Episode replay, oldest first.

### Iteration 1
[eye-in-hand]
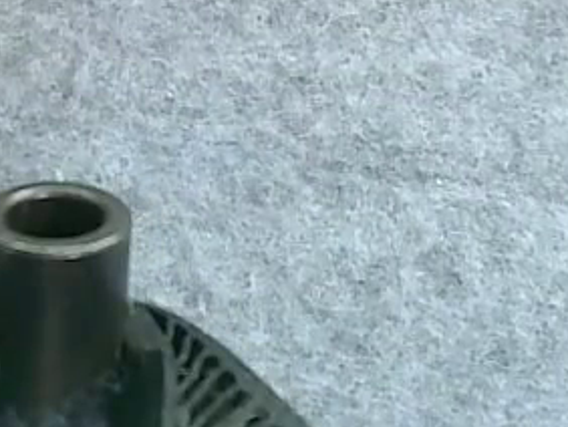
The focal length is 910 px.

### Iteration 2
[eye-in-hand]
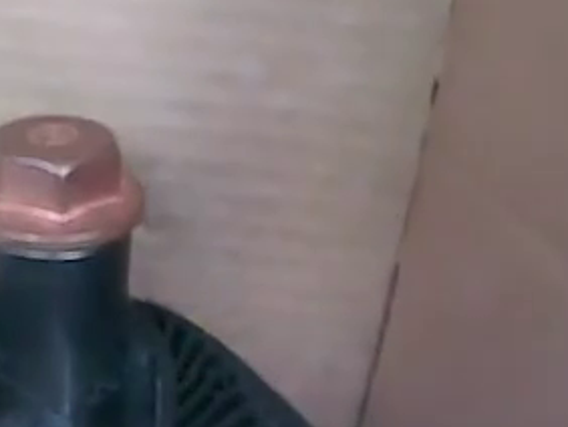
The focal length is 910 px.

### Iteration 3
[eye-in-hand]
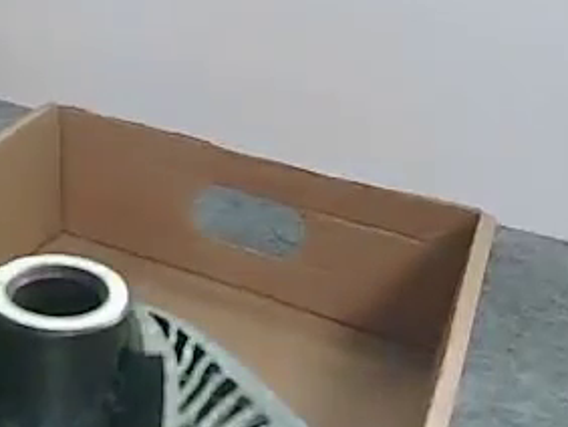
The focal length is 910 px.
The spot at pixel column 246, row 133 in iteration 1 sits 8.1 inches from the camera.
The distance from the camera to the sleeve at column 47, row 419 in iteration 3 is 4.3 inches.
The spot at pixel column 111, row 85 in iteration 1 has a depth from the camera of 8.0 inches.
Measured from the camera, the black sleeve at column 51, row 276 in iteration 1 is 4.0 inches away.
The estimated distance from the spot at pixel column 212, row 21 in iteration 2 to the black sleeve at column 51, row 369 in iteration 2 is 2.0 inches.
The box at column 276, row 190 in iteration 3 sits 14.5 inches from the camera.
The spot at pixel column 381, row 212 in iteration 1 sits 8.2 inches from the camera.
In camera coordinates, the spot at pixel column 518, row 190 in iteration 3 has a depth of 17.9 inches.
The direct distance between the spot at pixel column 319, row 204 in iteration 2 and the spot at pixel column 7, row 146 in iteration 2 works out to 1.9 inches.
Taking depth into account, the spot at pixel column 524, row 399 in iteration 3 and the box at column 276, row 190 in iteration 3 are 4.8 inches apart.
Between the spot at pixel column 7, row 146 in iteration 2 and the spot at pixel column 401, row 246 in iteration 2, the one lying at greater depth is the spot at pixel column 401, row 246 in iteration 2.
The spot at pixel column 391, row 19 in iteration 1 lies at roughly 9.2 inches from the camera.
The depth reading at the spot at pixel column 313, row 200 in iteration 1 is 8.0 inches.
